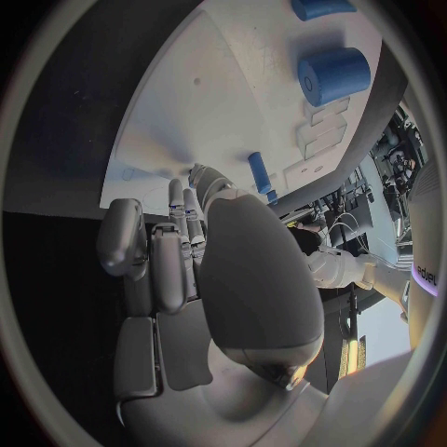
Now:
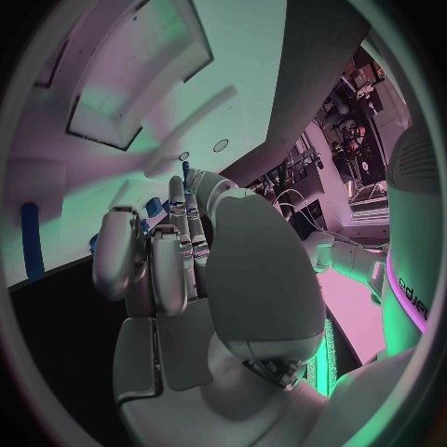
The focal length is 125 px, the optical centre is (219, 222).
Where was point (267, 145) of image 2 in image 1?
[333, 174]
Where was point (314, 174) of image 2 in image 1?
[364, 206]
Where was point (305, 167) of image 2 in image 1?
[356, 197]
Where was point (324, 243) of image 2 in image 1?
[369, 262]
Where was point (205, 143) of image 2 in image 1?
[313, 167]
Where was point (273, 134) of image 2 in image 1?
[339, 166]
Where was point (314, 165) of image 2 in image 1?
[365, 197]
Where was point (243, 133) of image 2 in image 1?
[327, 164]
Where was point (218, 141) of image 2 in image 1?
[317, 167]
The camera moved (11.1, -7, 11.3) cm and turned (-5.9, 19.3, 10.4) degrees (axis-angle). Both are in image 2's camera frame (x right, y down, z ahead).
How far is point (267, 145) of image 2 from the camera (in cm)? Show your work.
In image 1: (333, 174)
Lens distortion: too large to triangulate
Depth by eye ≈ 26.6 cm
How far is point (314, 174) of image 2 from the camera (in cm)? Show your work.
In image 1: (364, 206)
Lens distortion: too large to triangulate
Depth by eye ≈ 113.4 cm
